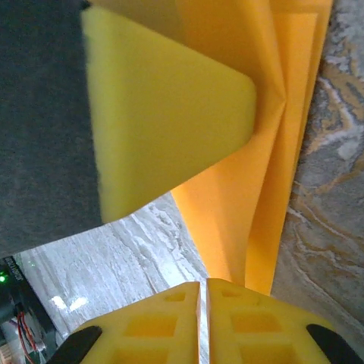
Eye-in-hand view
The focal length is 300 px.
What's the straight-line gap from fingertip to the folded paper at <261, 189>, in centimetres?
3.9 centimetres
